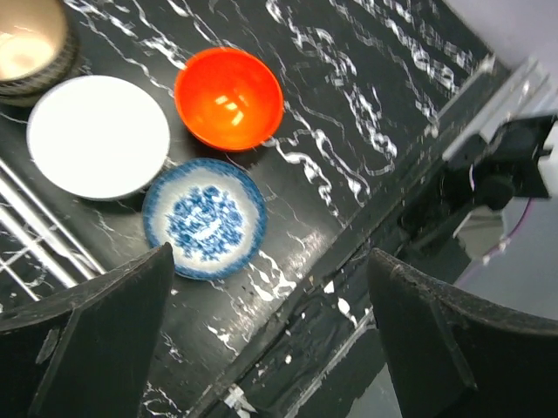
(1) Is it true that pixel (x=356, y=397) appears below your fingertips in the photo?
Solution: yes
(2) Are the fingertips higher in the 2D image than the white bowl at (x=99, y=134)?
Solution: no
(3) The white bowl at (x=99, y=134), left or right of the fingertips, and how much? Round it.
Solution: left 16 centimeters
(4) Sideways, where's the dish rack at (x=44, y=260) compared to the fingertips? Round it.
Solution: left 23 centimeters
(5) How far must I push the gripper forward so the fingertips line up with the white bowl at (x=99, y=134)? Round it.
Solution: about 17 centimeters
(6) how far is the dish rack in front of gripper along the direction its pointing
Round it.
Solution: about 10 centimeters
